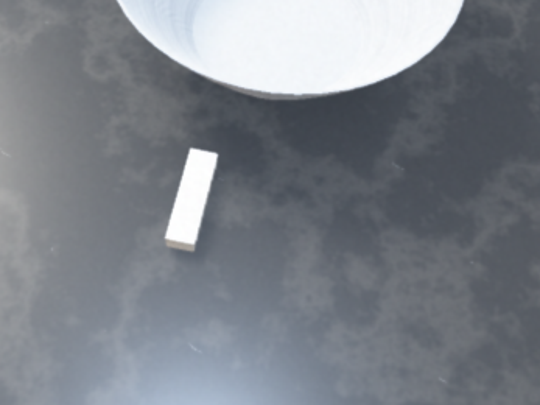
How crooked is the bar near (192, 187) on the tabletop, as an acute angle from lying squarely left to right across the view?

80°.

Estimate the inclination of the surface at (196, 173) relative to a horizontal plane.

0°.

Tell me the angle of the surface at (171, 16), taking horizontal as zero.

53°.

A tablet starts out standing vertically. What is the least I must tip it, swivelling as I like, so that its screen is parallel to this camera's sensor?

60°.

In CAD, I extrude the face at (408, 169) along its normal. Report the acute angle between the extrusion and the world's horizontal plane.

90°.

